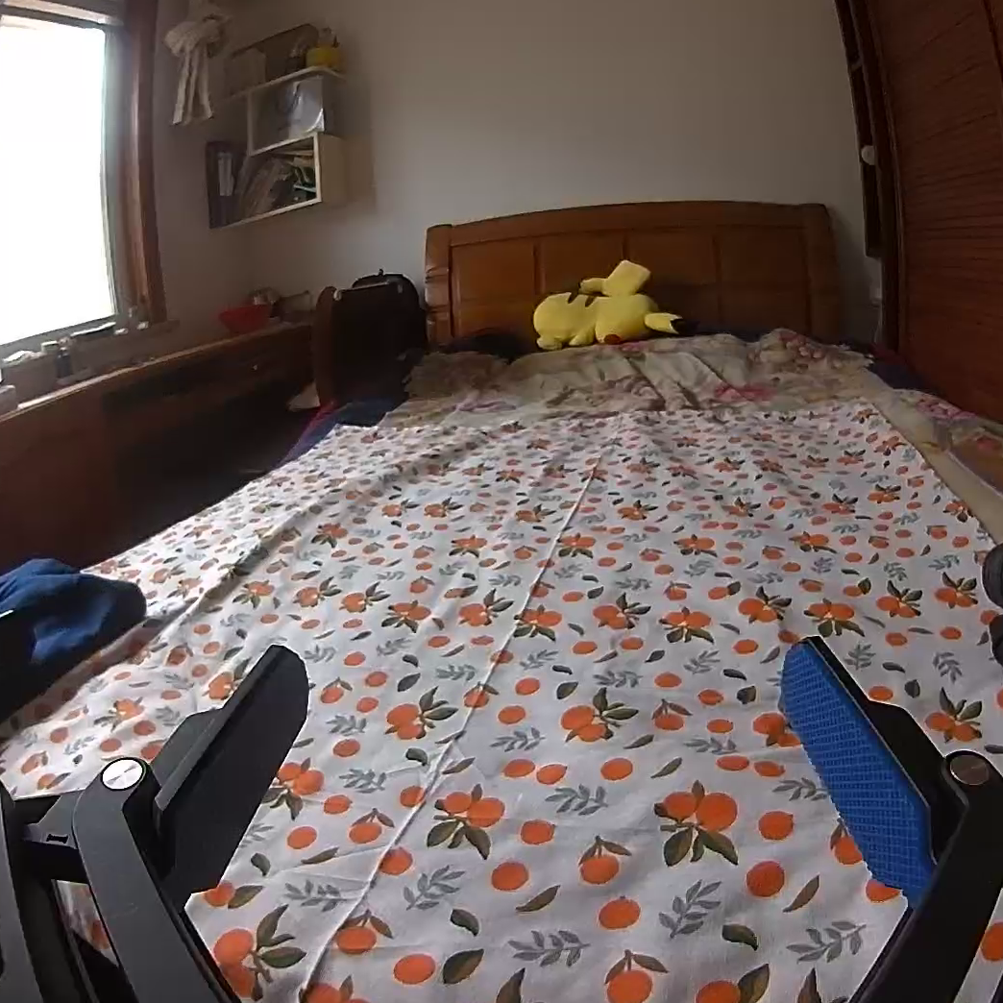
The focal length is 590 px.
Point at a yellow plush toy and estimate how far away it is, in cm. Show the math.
Location: (607, 310)
Opposite edges: (533, 317), (647, 296)
Size in the image = √((647 − 533)² + (317 − 296)²) = 116 px
Real size ≈ 37.6 cm
Depth = focal length × real size / size in the image = 590 × 37.6 / 116 = 191.2 cm
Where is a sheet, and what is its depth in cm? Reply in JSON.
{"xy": [549, 835], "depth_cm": 30.1}
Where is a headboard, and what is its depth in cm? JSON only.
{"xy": [730, 262], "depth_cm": 188.1}
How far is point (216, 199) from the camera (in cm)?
193.5
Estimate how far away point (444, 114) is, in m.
1.95
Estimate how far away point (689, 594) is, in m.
0.57
